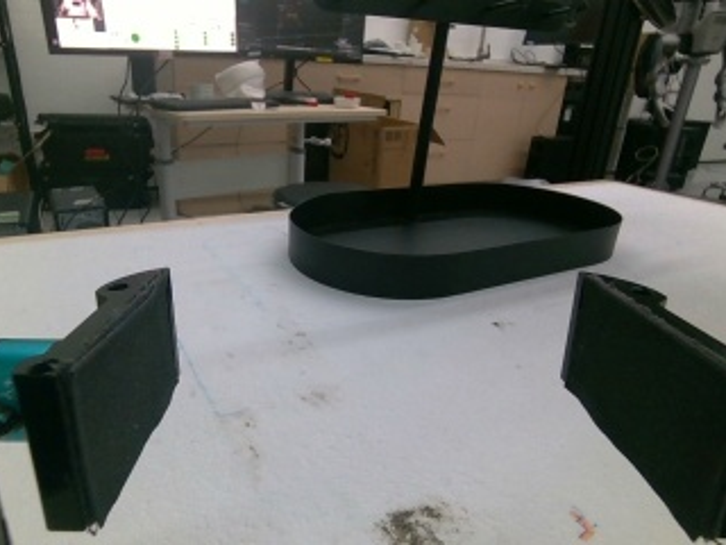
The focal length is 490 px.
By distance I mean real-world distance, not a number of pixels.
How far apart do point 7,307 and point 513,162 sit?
317.7 centimetres

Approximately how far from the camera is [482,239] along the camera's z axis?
0.462 m

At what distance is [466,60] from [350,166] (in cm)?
102.2

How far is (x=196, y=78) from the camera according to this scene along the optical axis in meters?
1.837

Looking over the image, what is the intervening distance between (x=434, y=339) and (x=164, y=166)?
171.7cm

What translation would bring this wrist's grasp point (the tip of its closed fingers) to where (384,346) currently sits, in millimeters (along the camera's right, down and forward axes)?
(11, 33, 157)

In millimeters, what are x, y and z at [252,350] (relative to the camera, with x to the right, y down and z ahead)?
(-58, 41, 253)

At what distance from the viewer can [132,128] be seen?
7.019 ft

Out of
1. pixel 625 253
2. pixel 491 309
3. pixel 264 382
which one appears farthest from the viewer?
pixel 625 253

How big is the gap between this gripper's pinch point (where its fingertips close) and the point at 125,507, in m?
0.111

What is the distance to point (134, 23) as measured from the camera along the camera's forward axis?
4.951 feet

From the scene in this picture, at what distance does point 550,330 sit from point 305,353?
0.150 meters

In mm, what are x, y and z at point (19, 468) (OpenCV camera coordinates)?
(-120, 69, 162)

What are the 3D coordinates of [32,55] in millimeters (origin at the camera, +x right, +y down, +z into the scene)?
(-1699, -1118, 2387)

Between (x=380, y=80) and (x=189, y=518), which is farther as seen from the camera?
(x=380, y=80)

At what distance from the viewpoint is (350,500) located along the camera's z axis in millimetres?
168

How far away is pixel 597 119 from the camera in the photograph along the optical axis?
1421 mm

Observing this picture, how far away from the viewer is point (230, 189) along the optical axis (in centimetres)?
206.1

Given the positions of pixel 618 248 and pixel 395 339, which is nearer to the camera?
pixel 395 339

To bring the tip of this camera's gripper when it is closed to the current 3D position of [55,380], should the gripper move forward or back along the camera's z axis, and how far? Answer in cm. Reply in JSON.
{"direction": "back", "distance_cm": 5.6}

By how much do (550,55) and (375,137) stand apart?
1606 mm

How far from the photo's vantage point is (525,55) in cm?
311.3

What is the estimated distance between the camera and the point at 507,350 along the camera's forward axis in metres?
0.277

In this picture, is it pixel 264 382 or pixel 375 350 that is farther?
pixel 375 350

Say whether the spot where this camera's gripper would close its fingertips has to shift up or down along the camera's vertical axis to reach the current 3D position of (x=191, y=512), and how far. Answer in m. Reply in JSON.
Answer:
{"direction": "down", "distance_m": 0.070}

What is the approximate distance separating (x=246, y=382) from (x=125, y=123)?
2.271 meters

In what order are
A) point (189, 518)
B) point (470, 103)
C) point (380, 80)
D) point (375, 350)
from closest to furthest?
point (189, 518), point (375, 350), point (380, 80), point (470, 103)
